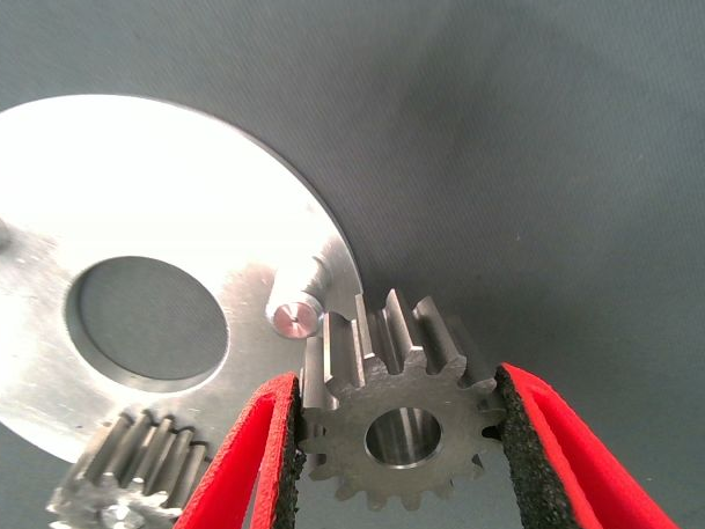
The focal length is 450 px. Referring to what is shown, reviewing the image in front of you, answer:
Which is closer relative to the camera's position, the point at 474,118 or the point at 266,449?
the point at 266,449

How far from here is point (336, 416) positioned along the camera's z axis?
0.268 feet

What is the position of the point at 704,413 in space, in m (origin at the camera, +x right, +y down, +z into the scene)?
(0.133, 0.056, 0.164)

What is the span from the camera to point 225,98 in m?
0.117

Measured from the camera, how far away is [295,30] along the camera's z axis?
0.365 ft

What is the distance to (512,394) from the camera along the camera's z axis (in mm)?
82

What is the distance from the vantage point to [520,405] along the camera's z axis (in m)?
0.079

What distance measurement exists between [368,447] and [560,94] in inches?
3.99

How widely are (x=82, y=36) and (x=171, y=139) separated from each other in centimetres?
3.2

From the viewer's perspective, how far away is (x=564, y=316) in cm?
14.6

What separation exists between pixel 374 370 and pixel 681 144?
113 millimetres

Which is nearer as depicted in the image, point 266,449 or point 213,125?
point 266,449

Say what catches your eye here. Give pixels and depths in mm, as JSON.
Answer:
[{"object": "flat silver carrier disc", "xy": [134, 188], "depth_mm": 121}]

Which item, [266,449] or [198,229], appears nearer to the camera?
[266,449]

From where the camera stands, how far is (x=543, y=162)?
125 mm

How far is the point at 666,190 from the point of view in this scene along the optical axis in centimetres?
13.0

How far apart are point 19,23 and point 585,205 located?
0.514 feet

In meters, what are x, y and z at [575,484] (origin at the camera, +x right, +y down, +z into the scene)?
(0.032, 0.031, 0.062)
